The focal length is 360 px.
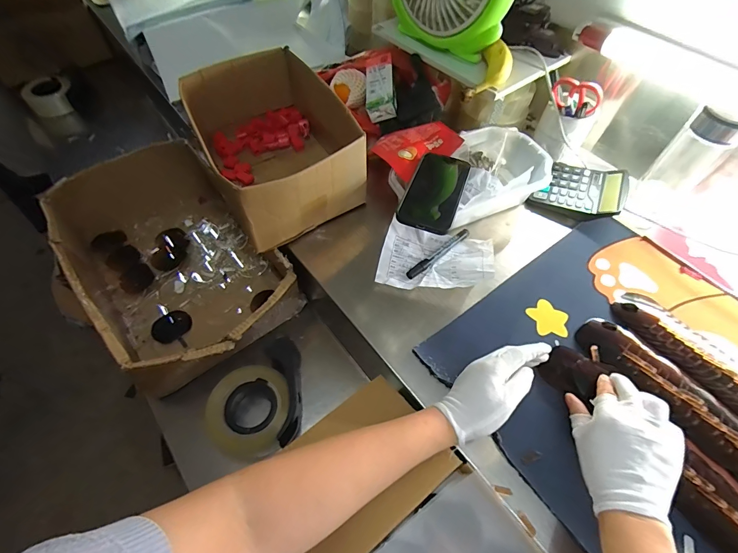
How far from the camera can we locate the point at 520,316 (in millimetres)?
506

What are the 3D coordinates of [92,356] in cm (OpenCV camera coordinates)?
(-114.6, 33.1, 148.4)

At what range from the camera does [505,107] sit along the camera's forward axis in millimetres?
670

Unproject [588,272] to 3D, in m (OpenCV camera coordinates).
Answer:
(0.338, -0.006, 0.551)

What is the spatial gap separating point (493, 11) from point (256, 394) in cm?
71.5

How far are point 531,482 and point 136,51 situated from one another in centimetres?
118.3

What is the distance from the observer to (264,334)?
63.3 centimetres

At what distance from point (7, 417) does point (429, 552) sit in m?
1.67

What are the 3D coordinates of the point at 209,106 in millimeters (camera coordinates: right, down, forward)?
(-287, -307, 645)

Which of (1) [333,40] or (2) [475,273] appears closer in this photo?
(2) [475,273]

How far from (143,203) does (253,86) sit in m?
0.37

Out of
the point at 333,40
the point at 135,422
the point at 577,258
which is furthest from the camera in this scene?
the point at 135,422

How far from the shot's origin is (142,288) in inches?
26.46

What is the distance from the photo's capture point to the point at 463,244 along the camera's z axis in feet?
1.88

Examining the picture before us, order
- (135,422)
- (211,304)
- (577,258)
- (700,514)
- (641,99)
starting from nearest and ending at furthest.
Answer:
(700,514), (577,258), (211,304), (641,99), (135,422)

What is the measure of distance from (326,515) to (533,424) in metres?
0.27

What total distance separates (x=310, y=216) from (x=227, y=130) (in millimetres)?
314

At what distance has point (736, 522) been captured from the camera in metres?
0.36

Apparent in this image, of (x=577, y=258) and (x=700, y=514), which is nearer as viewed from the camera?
(x=700, y=514)

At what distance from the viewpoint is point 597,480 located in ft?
1.14

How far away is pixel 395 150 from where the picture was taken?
60.1 centimetres

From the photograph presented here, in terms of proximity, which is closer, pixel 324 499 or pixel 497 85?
pixel 324 499

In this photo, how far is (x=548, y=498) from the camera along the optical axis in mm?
380
